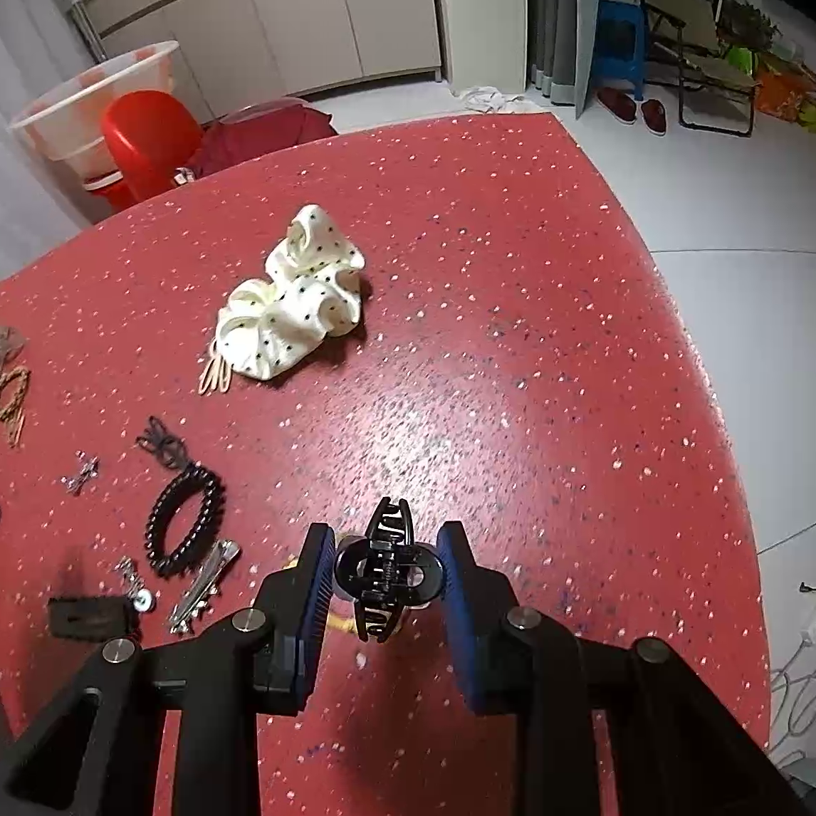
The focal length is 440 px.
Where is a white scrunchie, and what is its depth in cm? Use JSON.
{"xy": [270, 325], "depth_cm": 22.0}
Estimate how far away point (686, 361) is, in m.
0.21
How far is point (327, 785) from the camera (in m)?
0.16
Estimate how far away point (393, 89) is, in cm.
129.4
